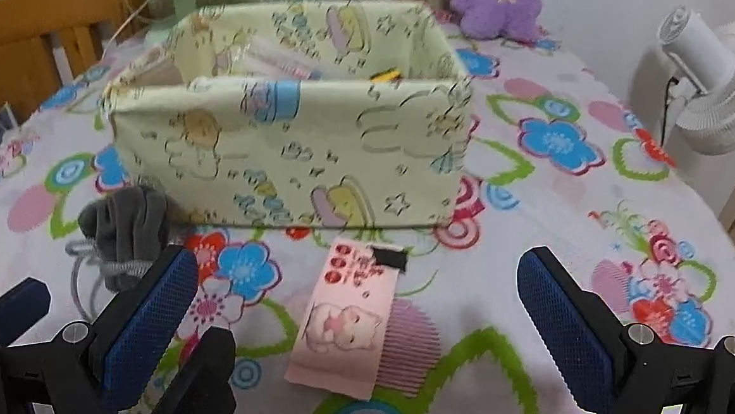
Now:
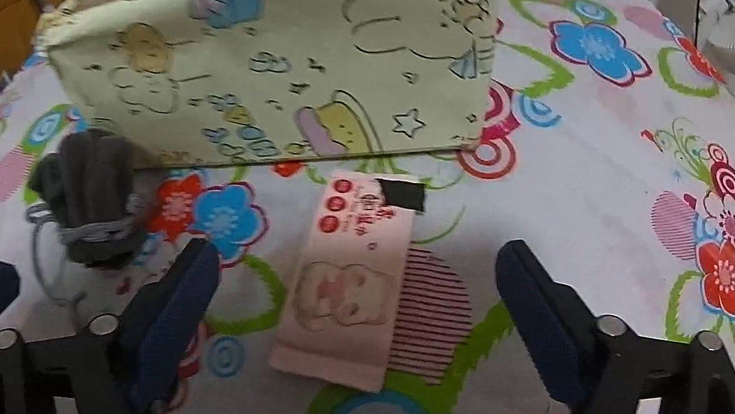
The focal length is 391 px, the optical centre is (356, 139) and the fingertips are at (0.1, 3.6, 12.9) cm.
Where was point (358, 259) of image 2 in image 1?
[355, 303]
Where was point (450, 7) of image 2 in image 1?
[434, 121]
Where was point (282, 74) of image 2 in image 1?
[305, 160]
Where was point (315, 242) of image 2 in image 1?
[321, 290]
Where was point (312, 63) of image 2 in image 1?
[329, 154]
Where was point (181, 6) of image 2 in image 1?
[235, 102]
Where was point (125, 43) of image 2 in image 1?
[183, 122]
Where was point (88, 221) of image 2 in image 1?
[132, 259]
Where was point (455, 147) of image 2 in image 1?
[432, 224]
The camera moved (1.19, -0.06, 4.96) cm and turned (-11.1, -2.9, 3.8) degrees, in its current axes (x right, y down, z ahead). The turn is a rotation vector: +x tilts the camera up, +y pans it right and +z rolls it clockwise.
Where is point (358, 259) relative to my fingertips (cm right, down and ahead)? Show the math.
In image 1: (355, 303)
Lens distortion: too large to triangulate
Depth ≈ 13.9 cm
Right of the camera ≈ 0.0 cm
Down from the camera ≈ 4.4 cm
Offset = (right, down, depth) - fingertips = (0.0, 4.4, 13.9) - (0.1, 3.6, 12.9) = (-0.1, 0.8, 1.0) cm
Would closing now pinch that exact spot? maybe
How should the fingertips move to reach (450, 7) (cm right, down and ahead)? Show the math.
In image 1: (434, 121)
Lens distortion: too large to triangulate
Depth ≈ 12.6 cm
Right of the camera ≈ 3.2 cm
Down from the camera ≈ -4.5 cm
Offset = (right, down, depth) - fingertips = (3.2, -4.5, 12.6) - (0.1, 3.6, 12.9) = (3.1, -8.1, -0.3) cm
Would closing now pinch that exact spot? no
